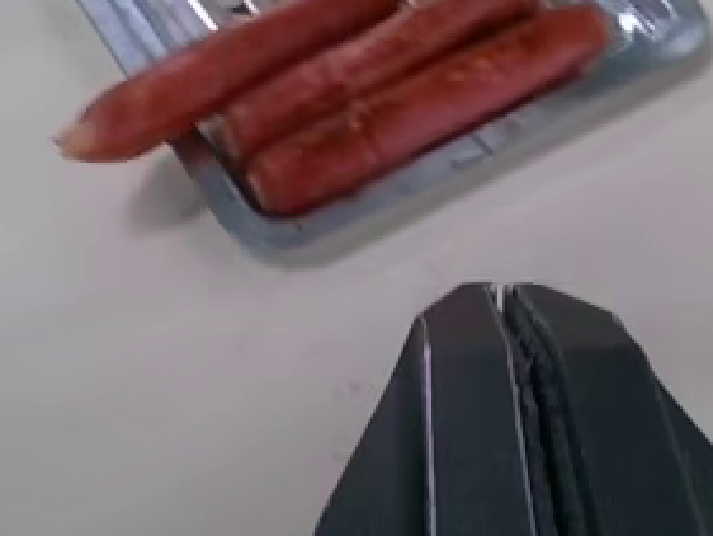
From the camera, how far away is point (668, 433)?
0.225ft

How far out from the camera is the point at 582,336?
7.7 centimetres

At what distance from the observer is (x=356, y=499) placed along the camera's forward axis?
7.0 centimetres

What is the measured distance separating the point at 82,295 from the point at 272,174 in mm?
50

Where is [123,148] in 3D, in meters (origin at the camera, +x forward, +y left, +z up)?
(0.226, 0.053, 0.027)

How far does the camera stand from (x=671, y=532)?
0.205 feet

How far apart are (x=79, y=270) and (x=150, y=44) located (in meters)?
0.068

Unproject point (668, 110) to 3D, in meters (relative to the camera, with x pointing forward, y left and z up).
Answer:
(0.244, -0.077, 0.039)

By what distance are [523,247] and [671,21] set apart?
0.084 meters

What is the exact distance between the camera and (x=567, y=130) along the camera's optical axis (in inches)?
9.46

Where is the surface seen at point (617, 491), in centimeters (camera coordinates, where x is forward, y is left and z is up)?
(6.5, -1.7, -1.4)

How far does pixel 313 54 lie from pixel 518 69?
0.051 m

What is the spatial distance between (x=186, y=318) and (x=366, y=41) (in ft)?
0.269

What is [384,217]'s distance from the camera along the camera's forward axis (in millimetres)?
227

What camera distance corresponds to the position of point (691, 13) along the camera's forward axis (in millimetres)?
262

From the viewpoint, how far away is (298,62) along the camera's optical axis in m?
0.244

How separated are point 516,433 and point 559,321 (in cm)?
1.3

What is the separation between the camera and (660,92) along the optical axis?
0.247m
